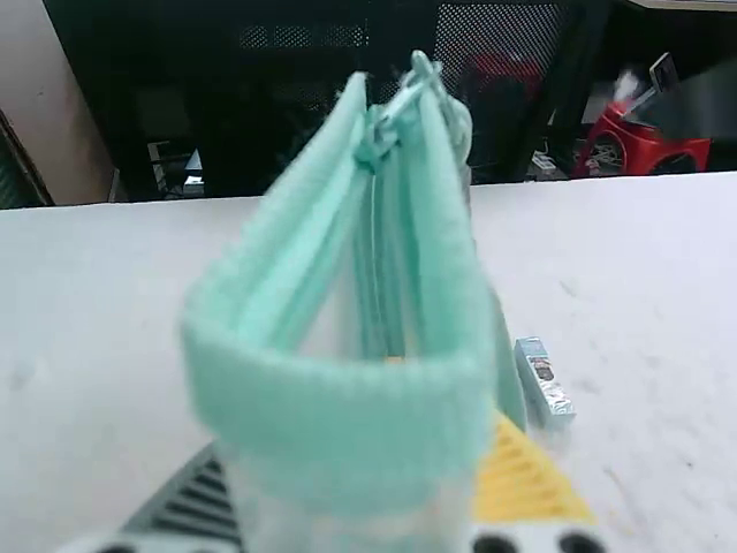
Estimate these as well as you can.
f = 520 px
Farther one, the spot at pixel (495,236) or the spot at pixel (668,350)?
spot at pixel (495,236)
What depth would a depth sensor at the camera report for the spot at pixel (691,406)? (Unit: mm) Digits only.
319
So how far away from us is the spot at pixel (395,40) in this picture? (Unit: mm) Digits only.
559
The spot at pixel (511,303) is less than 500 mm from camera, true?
Yep
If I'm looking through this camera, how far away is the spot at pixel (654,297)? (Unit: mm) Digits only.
402
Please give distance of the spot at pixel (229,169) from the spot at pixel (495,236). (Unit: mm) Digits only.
393
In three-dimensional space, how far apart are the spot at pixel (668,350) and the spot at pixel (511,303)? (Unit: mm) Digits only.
108
